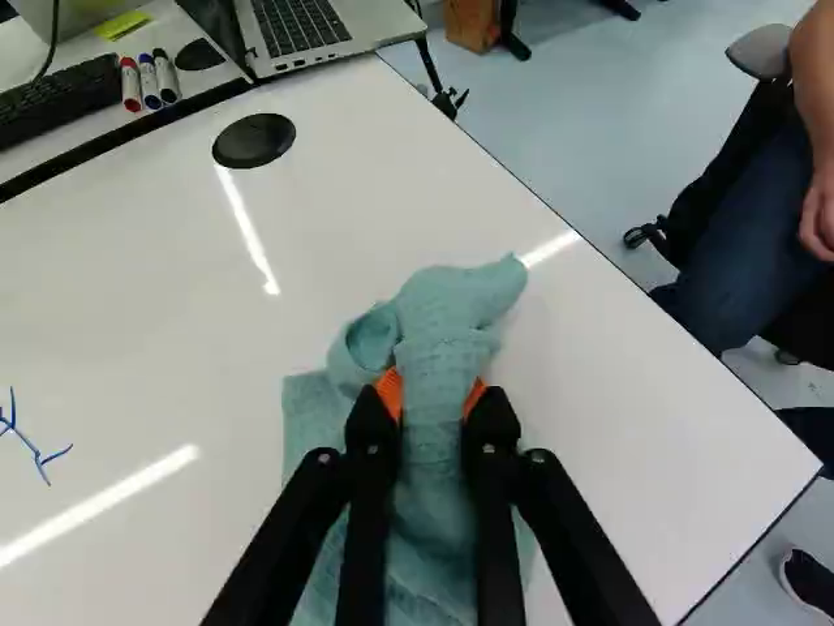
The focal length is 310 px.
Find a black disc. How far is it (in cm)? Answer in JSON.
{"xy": [254, 138], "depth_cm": 33.2}
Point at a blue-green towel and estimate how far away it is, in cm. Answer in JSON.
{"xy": [450, 320], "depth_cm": 15.5}
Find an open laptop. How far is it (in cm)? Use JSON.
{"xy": [297, 31], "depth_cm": 39.3}
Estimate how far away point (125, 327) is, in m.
0.24
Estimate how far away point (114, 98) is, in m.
0.37
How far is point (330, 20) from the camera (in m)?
0.40
